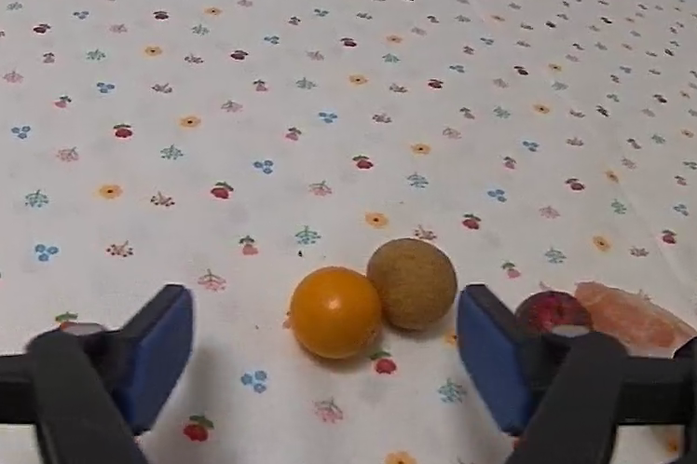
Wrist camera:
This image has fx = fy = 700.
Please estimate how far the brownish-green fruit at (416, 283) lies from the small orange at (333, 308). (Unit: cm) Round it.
3 centimeters
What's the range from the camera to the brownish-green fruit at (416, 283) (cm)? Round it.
19 centimeters
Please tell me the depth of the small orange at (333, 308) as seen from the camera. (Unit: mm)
176 millimeters
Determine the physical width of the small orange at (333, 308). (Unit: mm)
24 millimeters
